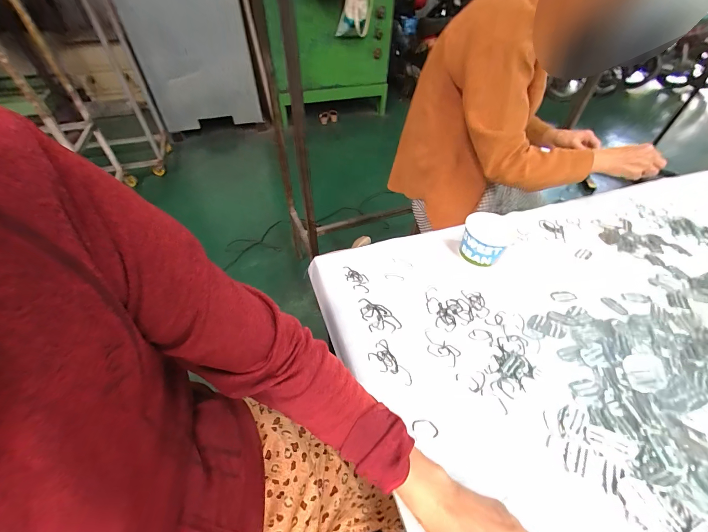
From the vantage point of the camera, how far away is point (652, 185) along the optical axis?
843 millimetres

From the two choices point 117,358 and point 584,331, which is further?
point 584,331

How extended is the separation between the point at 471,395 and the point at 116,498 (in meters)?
0.400

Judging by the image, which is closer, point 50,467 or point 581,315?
point 50,467

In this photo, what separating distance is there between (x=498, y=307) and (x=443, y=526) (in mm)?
356

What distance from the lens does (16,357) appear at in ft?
0.422

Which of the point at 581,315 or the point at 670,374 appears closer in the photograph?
the point at 670,374

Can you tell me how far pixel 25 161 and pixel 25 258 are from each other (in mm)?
45

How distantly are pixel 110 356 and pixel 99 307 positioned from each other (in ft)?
0.107

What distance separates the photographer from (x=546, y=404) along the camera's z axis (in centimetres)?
41.5

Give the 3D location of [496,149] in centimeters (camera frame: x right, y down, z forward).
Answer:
(31.2, -25.6, 65.1)

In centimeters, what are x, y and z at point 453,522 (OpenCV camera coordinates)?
(8.9, 23.1, 26.8)

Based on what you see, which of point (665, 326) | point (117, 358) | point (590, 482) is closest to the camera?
point (117, 358)

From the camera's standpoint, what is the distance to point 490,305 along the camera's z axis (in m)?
0.533

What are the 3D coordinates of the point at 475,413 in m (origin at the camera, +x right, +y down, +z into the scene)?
(0.166, 0.202, 0.407)

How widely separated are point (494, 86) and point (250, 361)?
0.663 m

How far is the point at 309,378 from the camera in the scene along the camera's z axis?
303 millimetres

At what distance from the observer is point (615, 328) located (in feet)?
1.662

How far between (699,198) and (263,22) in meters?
2.127

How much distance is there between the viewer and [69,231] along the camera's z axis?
0.466ft

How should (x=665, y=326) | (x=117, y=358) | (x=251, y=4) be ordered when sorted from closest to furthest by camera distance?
(x=117, y=358), (x=665, y=326), (x=251, y=4)

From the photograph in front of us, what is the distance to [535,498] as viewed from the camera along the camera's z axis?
34.9 centimetres

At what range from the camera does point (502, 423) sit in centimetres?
40.0
